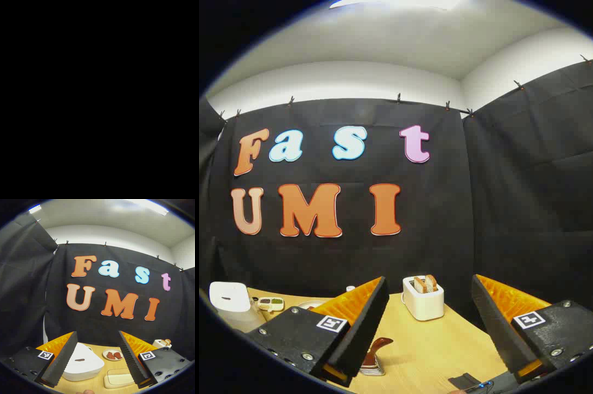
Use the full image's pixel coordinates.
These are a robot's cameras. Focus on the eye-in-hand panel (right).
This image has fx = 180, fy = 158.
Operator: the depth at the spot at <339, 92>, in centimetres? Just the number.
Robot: 129.0
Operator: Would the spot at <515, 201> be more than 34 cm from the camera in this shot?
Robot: Yes
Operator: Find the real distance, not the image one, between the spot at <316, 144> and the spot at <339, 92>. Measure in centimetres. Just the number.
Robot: 84.4
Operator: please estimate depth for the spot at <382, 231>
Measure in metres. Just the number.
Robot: 0.946
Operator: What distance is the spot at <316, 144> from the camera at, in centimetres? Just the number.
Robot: 91.3
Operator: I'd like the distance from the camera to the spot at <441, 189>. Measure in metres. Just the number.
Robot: 1.049
